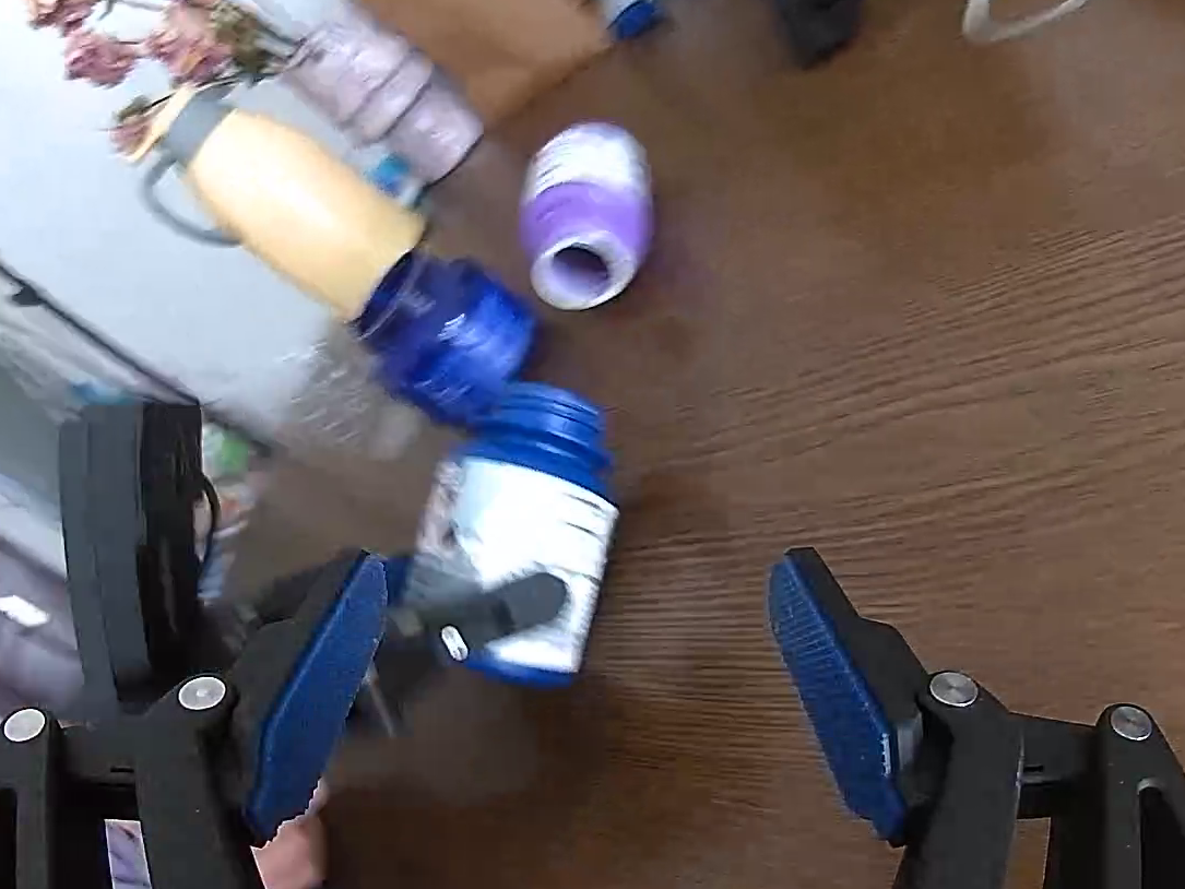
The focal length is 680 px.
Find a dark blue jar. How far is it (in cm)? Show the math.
Pixel: (446, 333)
Edge pixels: (399, 398), (486, 273)
Apparent size = sqrt((486 - 399)**2 + (398 - 273)**2) = 152 px
True size ~ 7.9 cm
Distance = focal length * true size / apparent size = 680 * 7.9 / 152 = 35.3 cm
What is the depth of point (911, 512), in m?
0.170
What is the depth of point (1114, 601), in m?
0.114
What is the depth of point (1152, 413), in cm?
12.7
